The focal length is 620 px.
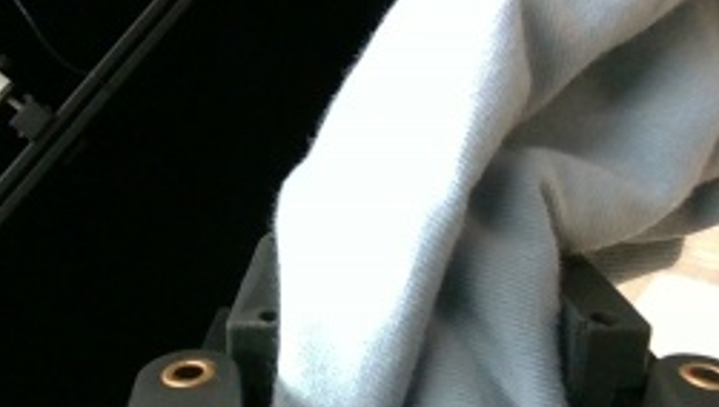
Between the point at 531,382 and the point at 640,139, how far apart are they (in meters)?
0.042

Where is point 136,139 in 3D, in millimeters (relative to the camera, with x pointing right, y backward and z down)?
(-303, -843, -86)

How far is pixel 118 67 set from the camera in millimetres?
825

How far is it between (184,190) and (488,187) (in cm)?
83.6

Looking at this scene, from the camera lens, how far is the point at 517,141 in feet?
0.296

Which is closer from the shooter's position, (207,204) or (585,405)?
(585,405)

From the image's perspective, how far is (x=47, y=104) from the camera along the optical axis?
0.819 m

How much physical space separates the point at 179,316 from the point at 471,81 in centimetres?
89.4

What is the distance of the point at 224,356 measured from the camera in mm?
75

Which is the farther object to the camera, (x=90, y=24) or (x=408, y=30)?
(x=90, y=24)

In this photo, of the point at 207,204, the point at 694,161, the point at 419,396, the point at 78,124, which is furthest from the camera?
the point at 207,204

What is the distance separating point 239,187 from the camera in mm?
907

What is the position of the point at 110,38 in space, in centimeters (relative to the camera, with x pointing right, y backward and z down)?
(-33.2, -83.5, -21.8)

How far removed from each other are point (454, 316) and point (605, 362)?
0.064 feet

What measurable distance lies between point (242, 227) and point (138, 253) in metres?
0.150

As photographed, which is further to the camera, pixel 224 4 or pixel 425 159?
pixel 224 4

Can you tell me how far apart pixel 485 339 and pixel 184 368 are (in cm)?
3.7

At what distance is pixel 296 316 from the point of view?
7.5cm

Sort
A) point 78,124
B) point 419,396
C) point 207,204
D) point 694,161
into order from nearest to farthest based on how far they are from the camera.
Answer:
1. point 419,396
2. point 694,161
3. point 78,124
4. point 207,204

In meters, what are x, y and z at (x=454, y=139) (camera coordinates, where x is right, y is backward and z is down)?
(0.011, -0.072, -0.007)

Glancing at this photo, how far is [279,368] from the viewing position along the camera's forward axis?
0.239 feet

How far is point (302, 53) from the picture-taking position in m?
0.912

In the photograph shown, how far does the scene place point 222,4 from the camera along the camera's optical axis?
86.2 centimetres
